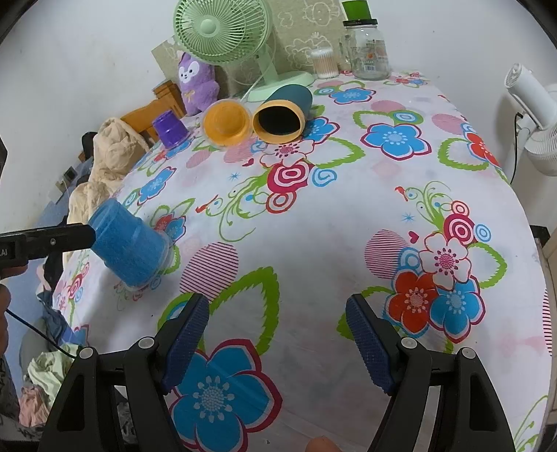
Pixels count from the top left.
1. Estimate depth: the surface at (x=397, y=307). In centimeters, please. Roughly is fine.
Its depth is about 11 centimeters.
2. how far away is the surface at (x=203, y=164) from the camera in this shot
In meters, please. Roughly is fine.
Its depth is about 0.32 meters.
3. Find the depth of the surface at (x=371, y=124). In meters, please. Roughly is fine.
About 0.25 meters from the camera.
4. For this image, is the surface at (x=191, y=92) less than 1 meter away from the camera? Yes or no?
Yes.
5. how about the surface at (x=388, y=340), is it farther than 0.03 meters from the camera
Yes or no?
Yes.
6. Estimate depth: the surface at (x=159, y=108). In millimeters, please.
The surface at (x=159, y=108) sits about 647 millimeters away.
